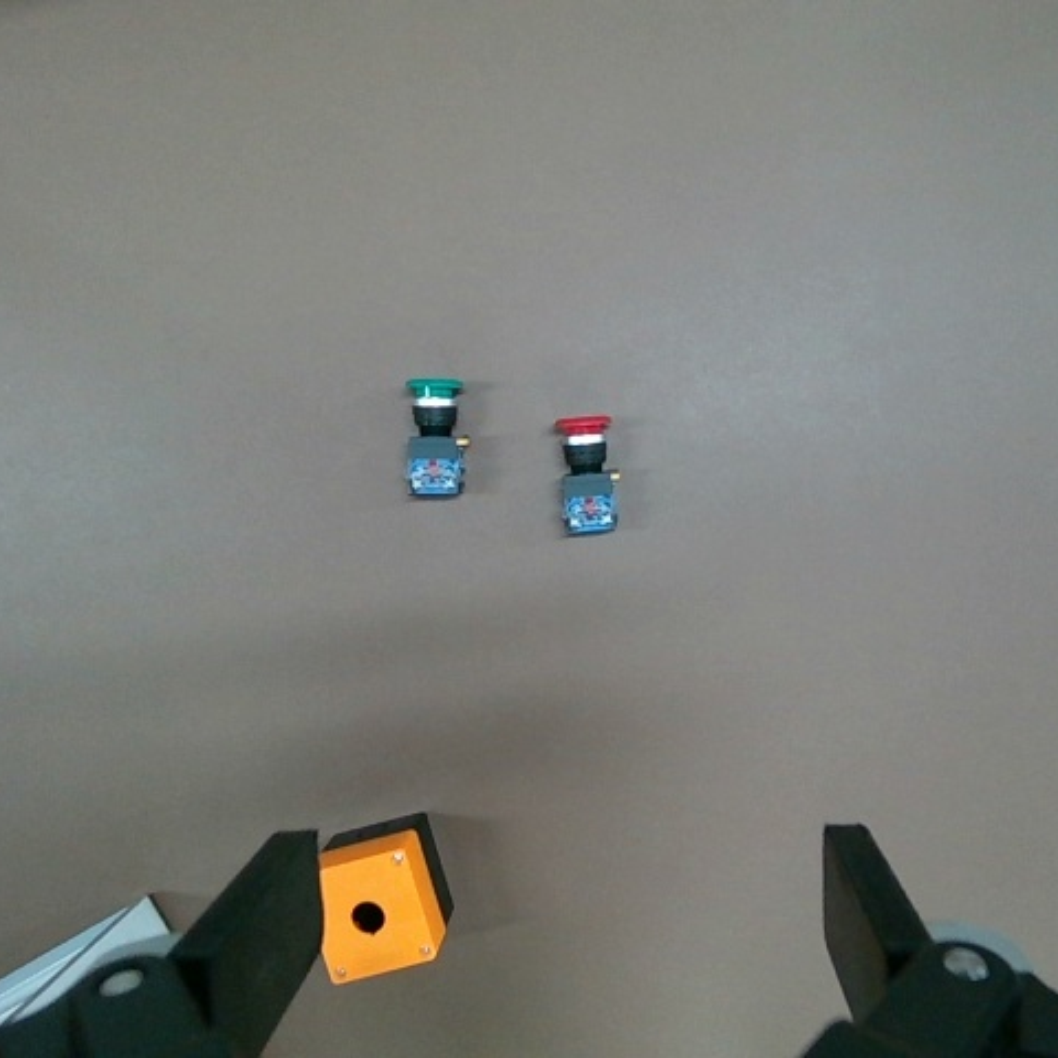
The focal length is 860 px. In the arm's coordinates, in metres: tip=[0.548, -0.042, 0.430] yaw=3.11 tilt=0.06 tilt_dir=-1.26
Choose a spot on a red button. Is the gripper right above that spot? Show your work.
Red button: pixel (585, 474)
Spot straight below the gripper: (621, 582)
Gap right in the picture ≈ -0.022 m
Gap up in the picture ≈ 0.075 m
Picture right, in the arm's axes = (cos(yaw), sin(yaw)) = (cos(3.11), sin(3.11)) = (-1.000, 0.032)
Picture up, in the arm's axes = (-sin(yaw), cos(yaw)) = (-0.032, -1.000)
Move = gap right × picture right + gap up × picture up = -0.022 × (-1.000, 0.032) + 0.075 × (-0.032, -1.000) = (0.020, -0.076) m
New position = tip + move = (0.548, -0.042) + (0.020, -0.076) = (0.568, -0.118) m
Length of the move = √(0.020² + (-0.076)²) = 0.079 m
Lined up (within 0.02 m)? 0.079 ≥ 0.02, so no
